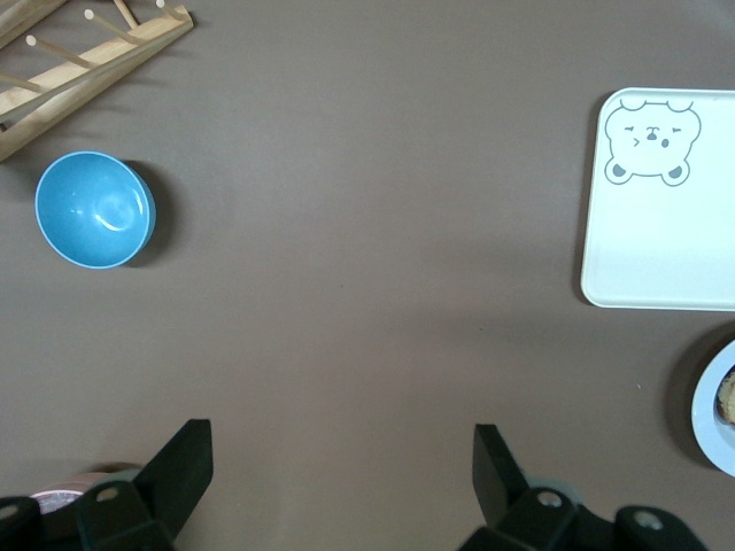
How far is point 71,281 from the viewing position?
58.1 cm

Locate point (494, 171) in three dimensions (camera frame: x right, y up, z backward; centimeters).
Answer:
(15.3, 13.5, -55.1)

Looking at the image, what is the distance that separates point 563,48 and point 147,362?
0.661 metres

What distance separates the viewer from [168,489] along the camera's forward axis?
11.9 centimetres

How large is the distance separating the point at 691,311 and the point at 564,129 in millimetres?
292

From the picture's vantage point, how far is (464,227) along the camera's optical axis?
0.563 metres

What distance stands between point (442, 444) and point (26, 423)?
57.7 cm

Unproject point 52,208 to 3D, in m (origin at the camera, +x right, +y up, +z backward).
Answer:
(-0.376, 0.085, -0.520)

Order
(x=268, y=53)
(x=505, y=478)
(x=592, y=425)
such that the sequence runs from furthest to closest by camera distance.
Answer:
(x=592, y=425) > (x=268, y=53) > (x=505, y=478)

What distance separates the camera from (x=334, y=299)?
579 millimetres

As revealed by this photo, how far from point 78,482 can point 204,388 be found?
0.631 feet

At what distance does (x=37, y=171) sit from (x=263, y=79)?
12.26 inches

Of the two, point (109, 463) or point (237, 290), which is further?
point (109, 463)

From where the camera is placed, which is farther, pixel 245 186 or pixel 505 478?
pixel 245 186

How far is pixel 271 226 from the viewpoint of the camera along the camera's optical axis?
1.855 feet

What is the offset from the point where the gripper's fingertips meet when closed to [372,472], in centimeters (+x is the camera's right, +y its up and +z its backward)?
(1.2, -20.5, -45.4)

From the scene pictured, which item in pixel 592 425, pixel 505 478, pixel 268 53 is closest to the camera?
pixel 505 478

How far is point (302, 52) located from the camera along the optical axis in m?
0.532

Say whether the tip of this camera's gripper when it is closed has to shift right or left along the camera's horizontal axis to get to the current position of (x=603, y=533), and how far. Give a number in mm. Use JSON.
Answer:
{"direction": "right", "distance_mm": 63}

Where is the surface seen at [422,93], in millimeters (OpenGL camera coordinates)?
(62, 227, -538)

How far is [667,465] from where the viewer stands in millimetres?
610

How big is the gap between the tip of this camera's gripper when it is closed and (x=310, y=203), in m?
0.432

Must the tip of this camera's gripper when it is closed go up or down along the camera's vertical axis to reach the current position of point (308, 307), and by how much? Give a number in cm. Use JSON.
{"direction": "up", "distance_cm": 2.8}

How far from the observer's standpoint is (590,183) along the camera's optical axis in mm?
551

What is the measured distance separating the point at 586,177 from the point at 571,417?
1.044ft

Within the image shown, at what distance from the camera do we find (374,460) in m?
0.615
